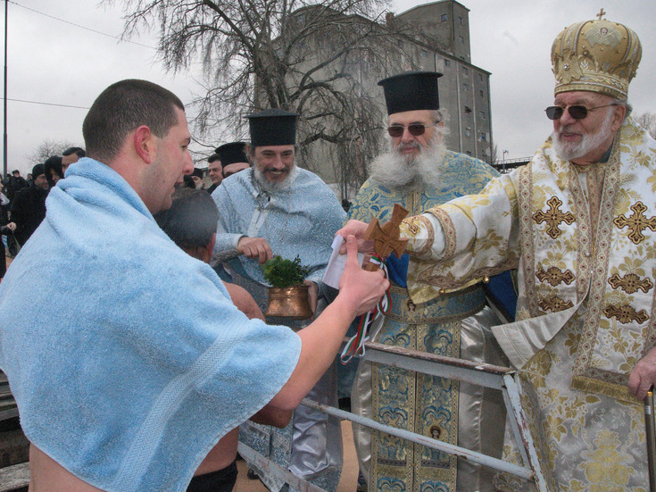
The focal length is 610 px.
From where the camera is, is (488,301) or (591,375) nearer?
(591,375)

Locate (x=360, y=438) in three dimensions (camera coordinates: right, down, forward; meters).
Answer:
(0.16, 0.95, 3.03)

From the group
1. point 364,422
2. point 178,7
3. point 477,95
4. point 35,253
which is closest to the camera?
point 35,253

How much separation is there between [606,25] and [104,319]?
203 centimetres

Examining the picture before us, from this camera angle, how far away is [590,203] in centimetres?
231

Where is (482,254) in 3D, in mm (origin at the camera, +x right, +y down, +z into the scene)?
(641, 33, 2530)

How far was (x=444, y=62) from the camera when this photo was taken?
667 inches

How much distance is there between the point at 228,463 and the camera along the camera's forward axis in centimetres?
205

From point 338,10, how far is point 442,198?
13.6 m

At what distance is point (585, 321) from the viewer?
7.33 feet

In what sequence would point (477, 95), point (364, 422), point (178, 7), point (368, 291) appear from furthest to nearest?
point (477, 95), point (178, 7), point (364, 422), point (368, 291)

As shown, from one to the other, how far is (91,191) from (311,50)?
49.5 ft

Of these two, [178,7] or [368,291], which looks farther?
[178,7]

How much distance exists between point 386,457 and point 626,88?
1.92 meters

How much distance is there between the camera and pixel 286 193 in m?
3.93

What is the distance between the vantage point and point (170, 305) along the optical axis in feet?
4.17

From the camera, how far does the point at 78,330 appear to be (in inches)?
50.1

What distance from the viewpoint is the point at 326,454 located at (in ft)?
11.4

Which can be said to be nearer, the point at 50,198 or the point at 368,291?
the point at 50,198

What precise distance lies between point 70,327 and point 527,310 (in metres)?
1.76

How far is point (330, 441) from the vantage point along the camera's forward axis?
11.6ft

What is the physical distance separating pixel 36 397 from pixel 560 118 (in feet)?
6.39

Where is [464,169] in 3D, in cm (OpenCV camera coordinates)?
(72, -40, 321)
